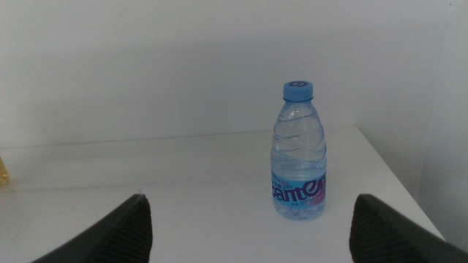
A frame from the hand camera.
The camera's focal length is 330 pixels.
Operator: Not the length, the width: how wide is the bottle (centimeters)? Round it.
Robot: 6 cm
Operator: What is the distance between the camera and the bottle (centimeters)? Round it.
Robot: 37 cm
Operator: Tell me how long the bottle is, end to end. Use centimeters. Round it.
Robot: 17 cm
